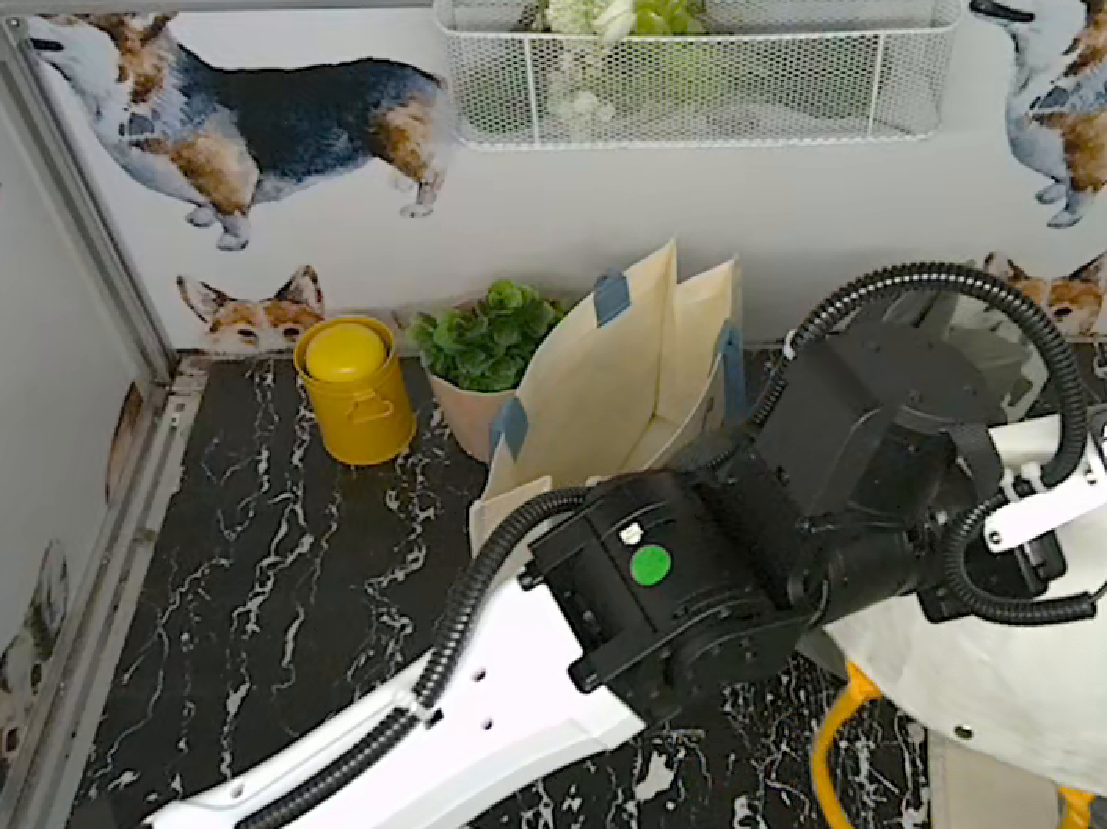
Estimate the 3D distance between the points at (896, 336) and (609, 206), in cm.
75.2
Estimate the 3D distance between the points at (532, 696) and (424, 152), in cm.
79.6
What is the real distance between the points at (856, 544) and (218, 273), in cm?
93.0
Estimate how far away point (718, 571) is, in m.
0.418
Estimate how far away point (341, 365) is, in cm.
108.4
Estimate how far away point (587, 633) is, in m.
0.412
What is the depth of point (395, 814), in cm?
41.0
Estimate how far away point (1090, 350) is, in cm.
125.0
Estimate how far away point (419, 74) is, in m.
1.025
